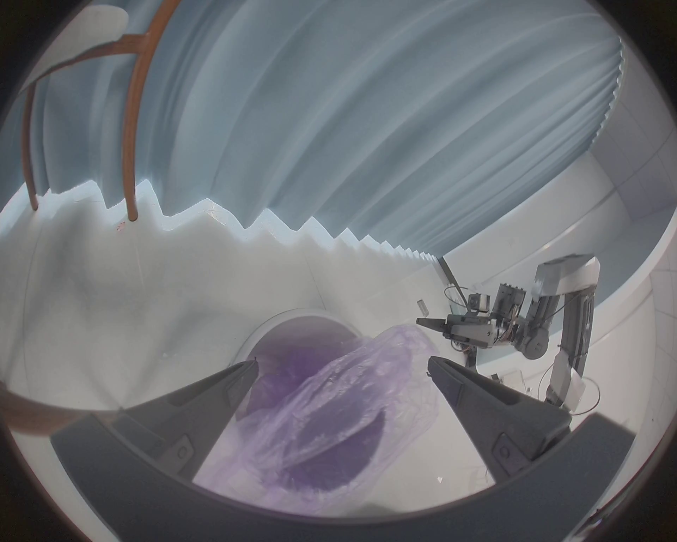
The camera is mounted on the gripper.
[INFO] point x=444, y=293 depth: 164.5 cm
[INFO] Euclidean distance point x=295, y=338 to point x=444, y=293: 178.5 cm
[INFO] 3D distance between point x=463, y=140 and point x=420, y=241: 89.4 cm
[INFO] range to point x=269, y=110: 26.4 cm
[INFO] point x=463, y=140 distance to camera: 49.5 cm
[INFO] Distance (point x=287, y=329, point x=328, y=132): 44.3 cm
[INFO] farther object (point x=287, y=329 | point x=420, y=241): point x=420, y=241
